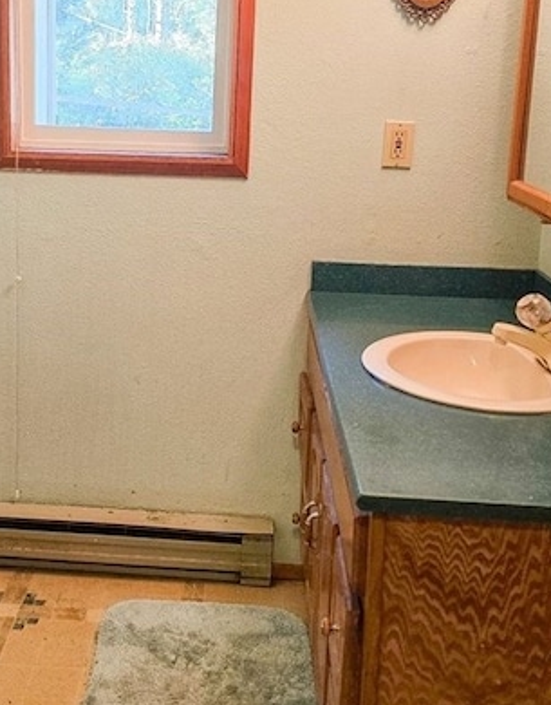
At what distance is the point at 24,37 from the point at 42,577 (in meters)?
1.49

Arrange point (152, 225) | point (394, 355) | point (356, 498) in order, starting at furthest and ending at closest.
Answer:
point (152, 225)
point (394, 355)
point (356, 498)

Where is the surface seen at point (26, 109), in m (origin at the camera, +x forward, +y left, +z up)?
(2.38, 0.67, 0.65)

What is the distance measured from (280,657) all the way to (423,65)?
150 cm

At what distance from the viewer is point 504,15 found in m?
2.29

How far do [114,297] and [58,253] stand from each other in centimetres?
19

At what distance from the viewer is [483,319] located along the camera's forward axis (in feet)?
7.65

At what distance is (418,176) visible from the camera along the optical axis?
94.9 inches

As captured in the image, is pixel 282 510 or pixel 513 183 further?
pixel 282 510

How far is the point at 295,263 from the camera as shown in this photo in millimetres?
2471

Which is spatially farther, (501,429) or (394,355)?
(394,355)

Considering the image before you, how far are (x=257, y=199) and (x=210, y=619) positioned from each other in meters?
1.09

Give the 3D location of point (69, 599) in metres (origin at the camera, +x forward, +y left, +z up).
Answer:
(2.53, 0.56, -0.66)

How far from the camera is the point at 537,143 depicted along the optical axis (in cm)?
214

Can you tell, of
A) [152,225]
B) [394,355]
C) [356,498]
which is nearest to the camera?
[356,498]

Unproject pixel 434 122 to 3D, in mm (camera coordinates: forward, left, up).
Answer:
(2369, -402, 589)

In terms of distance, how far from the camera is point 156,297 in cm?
249

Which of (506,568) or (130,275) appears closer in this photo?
(506,568)

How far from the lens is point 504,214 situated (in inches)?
96.3

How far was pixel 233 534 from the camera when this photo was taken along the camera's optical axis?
262cm

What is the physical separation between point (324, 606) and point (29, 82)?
1.49 m

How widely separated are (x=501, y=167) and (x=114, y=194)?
3.28ft

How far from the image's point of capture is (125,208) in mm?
2417
